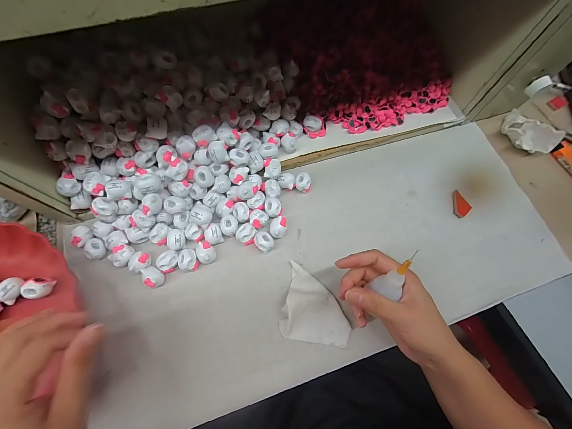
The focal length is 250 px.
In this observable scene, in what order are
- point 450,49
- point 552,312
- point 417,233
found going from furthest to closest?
point 552,312
point 450,49
point 417,233

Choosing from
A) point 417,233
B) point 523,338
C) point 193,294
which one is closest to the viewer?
point 193,294

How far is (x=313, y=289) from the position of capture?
0.29 metres

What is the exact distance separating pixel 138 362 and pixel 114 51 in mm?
381

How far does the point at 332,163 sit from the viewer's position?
36.0cm

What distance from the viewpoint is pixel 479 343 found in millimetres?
556

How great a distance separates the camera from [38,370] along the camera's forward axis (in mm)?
162

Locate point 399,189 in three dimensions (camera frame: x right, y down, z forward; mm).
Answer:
(157, -34, 350)

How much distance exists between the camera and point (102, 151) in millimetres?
298

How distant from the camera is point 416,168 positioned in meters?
0.36

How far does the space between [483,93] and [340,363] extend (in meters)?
0.39

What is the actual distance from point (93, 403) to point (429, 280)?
1.265 ft

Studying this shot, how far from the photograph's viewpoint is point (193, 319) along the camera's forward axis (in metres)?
0.29

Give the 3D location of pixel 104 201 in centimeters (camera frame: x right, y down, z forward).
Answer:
(-20.9, -1.4, 29.2)

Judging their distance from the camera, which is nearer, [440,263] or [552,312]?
[440,263]

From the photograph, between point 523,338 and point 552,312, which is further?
point 552,312

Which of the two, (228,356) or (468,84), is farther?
(468,84)

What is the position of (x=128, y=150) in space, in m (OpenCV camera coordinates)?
(-0.187, -0.076, 0.301)

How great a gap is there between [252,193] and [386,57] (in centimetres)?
29.1

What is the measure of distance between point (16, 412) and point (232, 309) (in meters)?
0.17

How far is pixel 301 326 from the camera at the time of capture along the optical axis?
0.921 ft

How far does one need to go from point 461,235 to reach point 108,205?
43.8 cm

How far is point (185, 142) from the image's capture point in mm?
293
